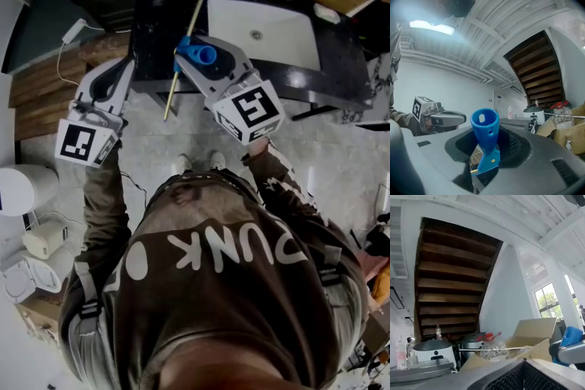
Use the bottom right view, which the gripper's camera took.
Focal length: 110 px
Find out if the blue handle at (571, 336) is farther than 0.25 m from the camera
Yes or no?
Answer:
no
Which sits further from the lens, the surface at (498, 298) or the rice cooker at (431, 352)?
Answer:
That's the surface at (498, 298).
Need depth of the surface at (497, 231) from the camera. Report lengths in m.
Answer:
Roughly 1.486 m.
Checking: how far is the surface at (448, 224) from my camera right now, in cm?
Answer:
The depth is 154.3 cm.
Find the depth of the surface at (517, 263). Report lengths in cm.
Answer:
I'd say 159.3 cm.
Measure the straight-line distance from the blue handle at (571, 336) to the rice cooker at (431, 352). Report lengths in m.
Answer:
Straight line: 1.444 m.
